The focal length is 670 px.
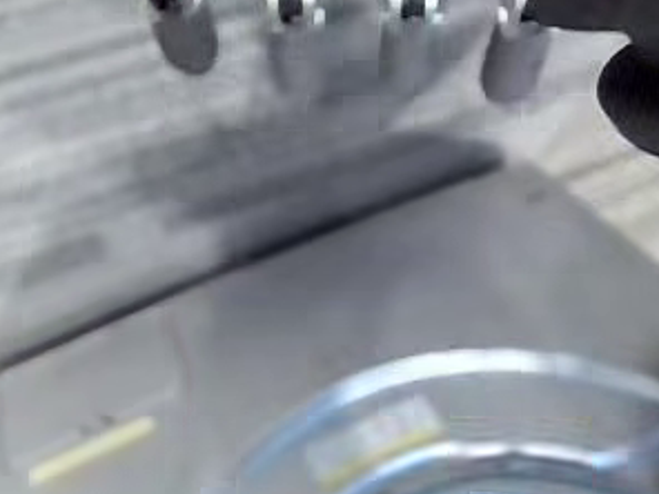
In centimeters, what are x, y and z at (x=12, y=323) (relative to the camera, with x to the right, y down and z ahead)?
(-27.6, 6.6, 58.6)

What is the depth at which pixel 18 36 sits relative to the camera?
1.538 ft

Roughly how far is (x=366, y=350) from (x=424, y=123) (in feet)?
0.926

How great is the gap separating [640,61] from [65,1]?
0.477 m

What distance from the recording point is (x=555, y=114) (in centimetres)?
72.7

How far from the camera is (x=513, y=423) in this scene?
0.409 m

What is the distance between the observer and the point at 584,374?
1.379ft

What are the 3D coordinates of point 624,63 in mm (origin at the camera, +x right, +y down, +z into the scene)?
(32, -20, 73)

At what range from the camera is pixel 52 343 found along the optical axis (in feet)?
1.993

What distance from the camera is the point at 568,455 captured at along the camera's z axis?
394 mm

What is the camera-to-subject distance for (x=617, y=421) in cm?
39.9

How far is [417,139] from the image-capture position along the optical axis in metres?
0.665

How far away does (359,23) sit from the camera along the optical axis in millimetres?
575

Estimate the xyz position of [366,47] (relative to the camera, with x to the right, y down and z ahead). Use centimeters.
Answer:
(3.3, -17.5, 59.0)
